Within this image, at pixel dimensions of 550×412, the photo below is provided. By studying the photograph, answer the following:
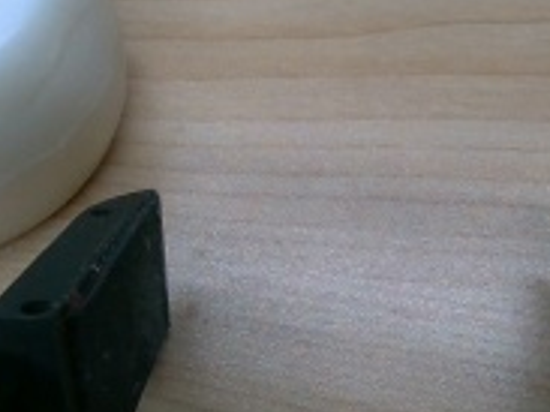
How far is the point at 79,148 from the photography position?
0.106 metres

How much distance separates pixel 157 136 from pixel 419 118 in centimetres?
5.0

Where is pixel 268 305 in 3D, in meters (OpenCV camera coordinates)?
(-0.001, 0.016, 0.107)

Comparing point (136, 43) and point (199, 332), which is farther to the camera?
point (136, 43)

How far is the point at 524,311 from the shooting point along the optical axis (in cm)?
10.3

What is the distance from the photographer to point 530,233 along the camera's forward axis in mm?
110

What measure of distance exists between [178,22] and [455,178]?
0.217 feet

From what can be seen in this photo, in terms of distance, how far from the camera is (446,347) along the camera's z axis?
0.333 ft

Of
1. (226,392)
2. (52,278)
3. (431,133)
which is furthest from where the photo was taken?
(431,133)

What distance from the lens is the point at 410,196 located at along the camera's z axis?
0.115m

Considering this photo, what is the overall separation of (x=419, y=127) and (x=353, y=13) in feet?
0.104

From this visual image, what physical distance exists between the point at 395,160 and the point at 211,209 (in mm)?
34

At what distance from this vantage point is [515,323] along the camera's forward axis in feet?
0.337

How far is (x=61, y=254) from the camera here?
0.248 ft

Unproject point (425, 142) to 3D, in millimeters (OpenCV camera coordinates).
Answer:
(28, -12, 120)

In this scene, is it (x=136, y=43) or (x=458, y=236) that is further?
(x=136, y=43)

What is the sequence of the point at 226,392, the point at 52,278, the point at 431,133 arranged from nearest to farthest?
the point at 52,278, the point at 226,392, the point at 431,133

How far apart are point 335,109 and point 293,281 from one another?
0.036 m

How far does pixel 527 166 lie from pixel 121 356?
7.9 cm

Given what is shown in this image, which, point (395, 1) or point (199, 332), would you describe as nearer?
point (199, 332)

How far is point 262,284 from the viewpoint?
10.9 centimetres

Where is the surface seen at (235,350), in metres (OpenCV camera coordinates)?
(-0.006, 0.023, 0.104)

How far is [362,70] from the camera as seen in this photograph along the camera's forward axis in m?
0.130
